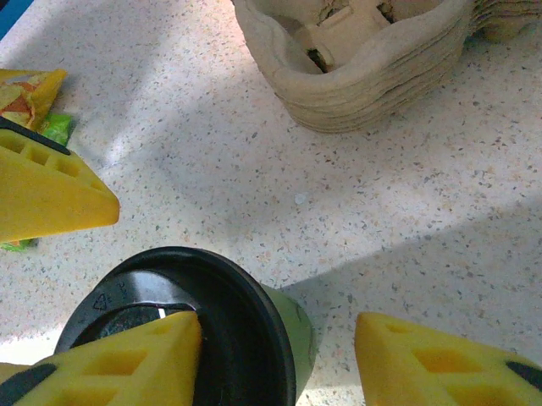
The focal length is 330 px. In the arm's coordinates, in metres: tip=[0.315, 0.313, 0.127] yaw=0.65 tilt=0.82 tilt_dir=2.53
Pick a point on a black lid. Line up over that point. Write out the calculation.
Black lid: at (239, 330)
Where the gripper would land: (288, 327)
Gap right in the image ≈ -0.013 m
Gap up in the image ≈ 0.000 m
Image right, in the arm's axes = (cos(yaw), sin(yaw)) = (cos(0.65), sin(0.65)) = (0.796, 0.605)
Image up, in the arm's axes = (-sin(yaw), cos(yaw)) = (-0.605, 0.796)
Move = gap right * image right + gap up * image up = -0.013 * (0.796, 0.605) + 0.000 * (-0.605, 0.796) = (-0.010, -0.008) m
New position = tip + move = (0.315, 0.313) + (-0.010, -0.008) = (0.305, 0.305) m
Length of the move = sqrt((-0.010)^2 + (-0.008)^2) = 0.013 m
Lined up to begin with (within 0.02 m)? 0.013 < 0.02, so yes
